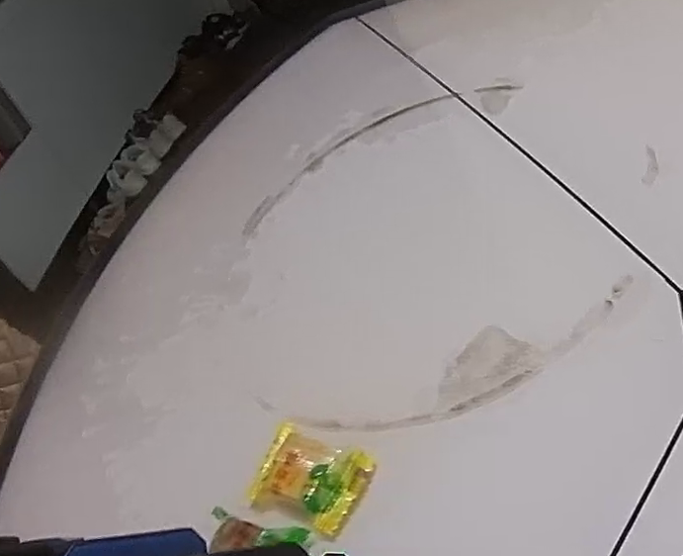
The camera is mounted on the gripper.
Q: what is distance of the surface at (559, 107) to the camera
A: 344 mm
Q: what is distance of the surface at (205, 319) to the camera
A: 357 mm
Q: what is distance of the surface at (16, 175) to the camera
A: 2036 mm
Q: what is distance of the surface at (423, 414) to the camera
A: 253 mm
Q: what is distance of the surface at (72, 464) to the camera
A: 336 mm
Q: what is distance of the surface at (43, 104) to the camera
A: 2158 mm
